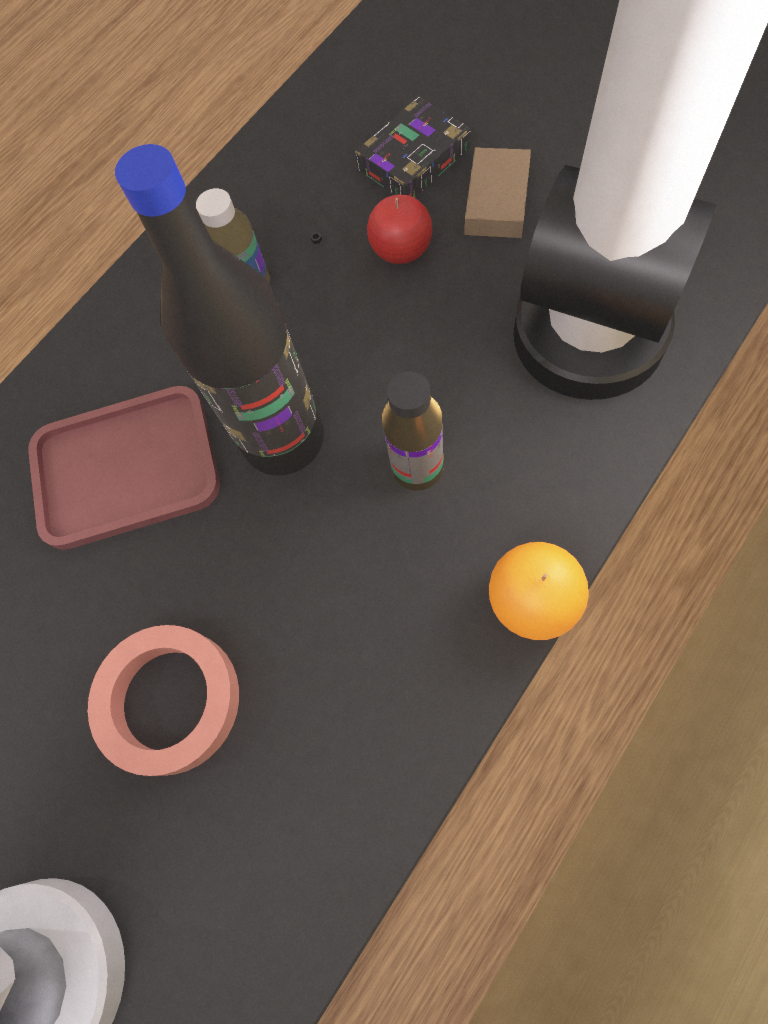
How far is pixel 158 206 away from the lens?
0.354 m

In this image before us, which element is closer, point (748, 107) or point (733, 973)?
point (733, 973)

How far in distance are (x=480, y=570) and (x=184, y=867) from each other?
0.314 meters

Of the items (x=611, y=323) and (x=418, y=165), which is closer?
(x=611, y=323)

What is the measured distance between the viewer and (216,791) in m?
0.531

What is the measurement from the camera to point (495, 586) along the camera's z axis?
0.515m

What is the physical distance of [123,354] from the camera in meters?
0.677

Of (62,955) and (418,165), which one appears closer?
(62,955)

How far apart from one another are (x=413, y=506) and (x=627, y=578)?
0.834 metres

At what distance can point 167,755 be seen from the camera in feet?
1.706

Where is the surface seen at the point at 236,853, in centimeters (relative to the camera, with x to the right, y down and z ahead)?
(-10.8, 25.0, 51.5)

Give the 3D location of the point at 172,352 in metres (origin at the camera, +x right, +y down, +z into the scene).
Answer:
(-0.202, -0.153, 0.672)

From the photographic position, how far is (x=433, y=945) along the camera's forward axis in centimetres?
112.7

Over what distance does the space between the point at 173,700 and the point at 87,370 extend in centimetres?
33.0

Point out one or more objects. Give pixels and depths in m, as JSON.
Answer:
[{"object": "box", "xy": [413, 148], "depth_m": 0.700}]

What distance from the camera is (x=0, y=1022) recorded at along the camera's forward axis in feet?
1.302

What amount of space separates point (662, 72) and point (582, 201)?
10.5cm

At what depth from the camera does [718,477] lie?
53.22 inches
